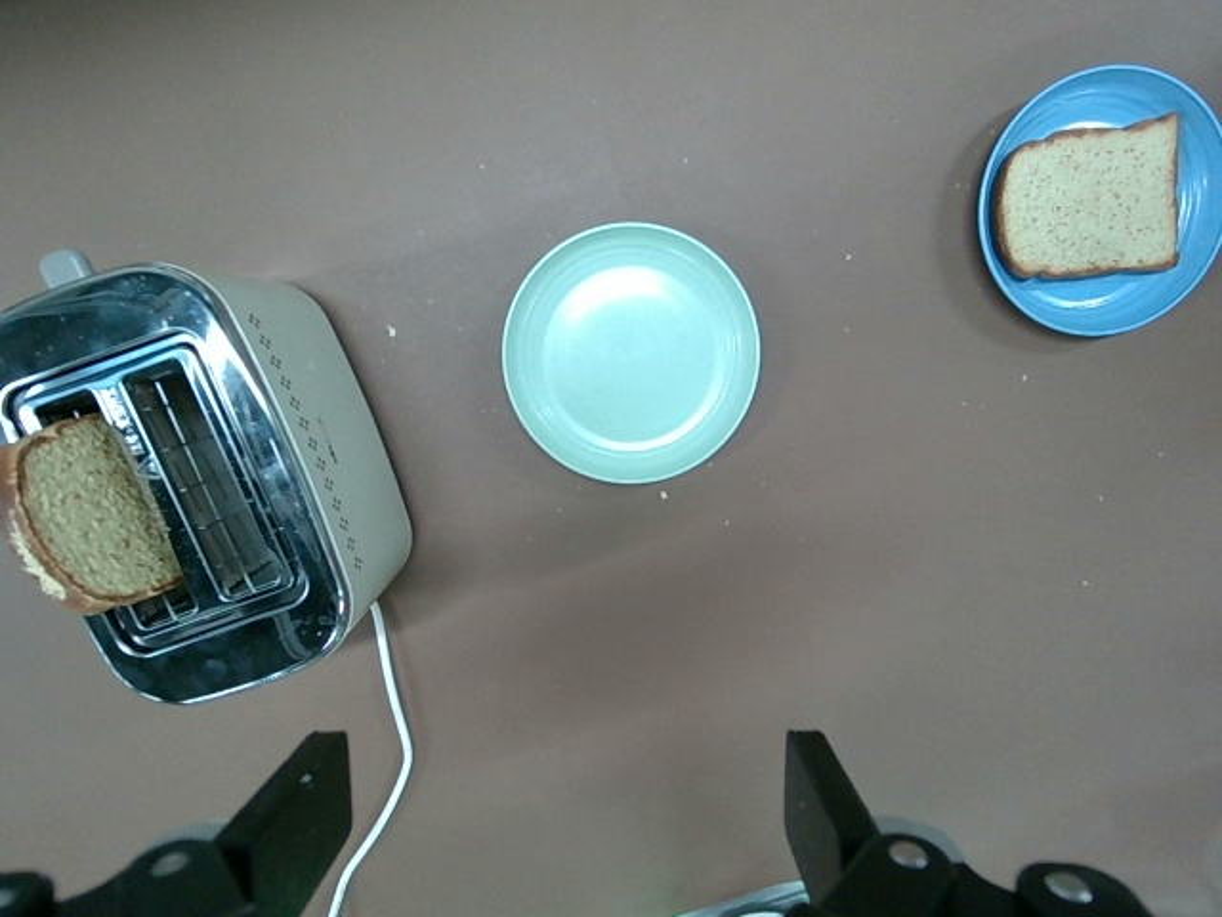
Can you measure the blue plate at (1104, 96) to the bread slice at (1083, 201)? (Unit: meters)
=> My estimate is 0.084 m.
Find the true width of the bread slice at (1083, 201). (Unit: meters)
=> About 0.136 m, judging by the image.
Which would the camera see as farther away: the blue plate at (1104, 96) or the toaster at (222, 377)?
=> The blue plate, by depth.
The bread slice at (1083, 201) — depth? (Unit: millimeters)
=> 561 mm, roughly.
